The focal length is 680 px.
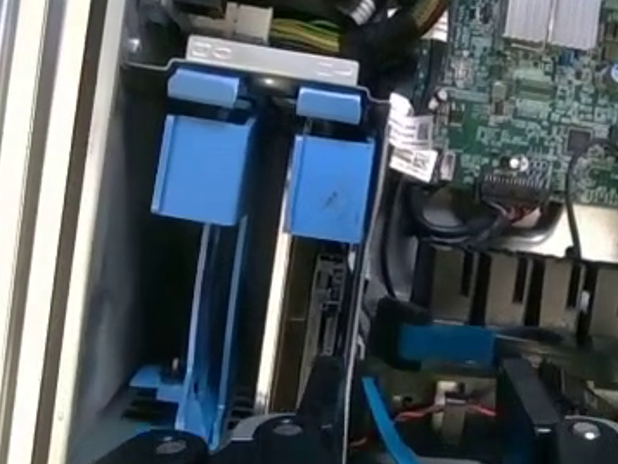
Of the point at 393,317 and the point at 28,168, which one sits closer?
the point at 393,317

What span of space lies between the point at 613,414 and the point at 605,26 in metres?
0.18

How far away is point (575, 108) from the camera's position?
31.3 cm

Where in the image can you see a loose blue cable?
(416, 463)

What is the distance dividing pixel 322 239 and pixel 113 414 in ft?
0.29

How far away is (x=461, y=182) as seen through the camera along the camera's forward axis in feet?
1.04

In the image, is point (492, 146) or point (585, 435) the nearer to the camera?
point (585, 435)

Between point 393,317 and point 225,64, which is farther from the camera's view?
point 393,317

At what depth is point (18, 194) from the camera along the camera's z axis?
0.34m

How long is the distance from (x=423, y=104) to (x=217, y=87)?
0.358 ft

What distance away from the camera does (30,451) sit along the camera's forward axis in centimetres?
35.7

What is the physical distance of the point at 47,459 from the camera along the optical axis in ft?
0.57

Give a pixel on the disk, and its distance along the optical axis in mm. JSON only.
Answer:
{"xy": [334, 189], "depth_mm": 179}

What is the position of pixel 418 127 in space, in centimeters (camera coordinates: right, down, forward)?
(4.1, -3.9, 25.1)

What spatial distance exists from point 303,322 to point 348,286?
0.62 inches

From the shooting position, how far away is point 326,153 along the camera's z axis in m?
0.18

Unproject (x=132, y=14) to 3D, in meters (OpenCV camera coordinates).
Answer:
(-0.044, -0.055, 0.172)

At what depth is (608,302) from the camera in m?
0.25

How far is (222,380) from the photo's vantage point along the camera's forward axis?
0.23 metres
